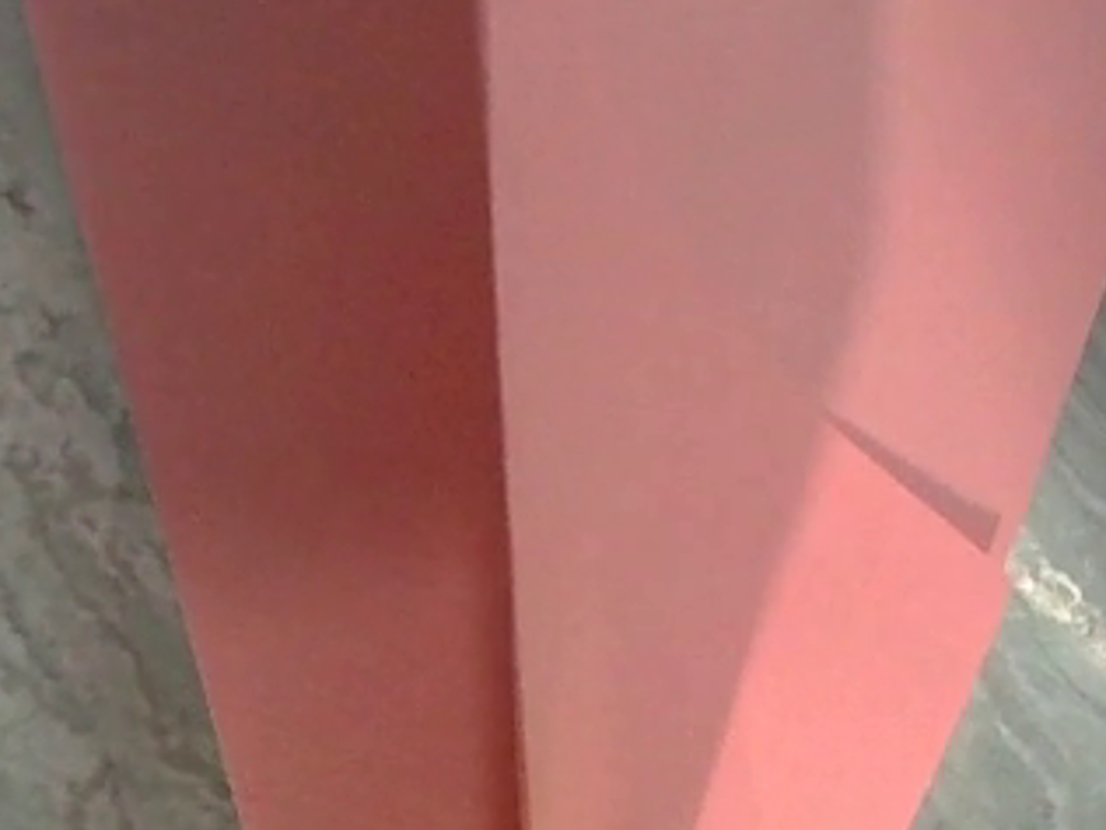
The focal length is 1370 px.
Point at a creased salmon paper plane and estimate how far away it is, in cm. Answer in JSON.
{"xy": [617, 64], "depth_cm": 12.1}
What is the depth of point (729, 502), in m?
0.115
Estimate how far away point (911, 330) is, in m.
0.126
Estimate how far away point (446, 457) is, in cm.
11.1
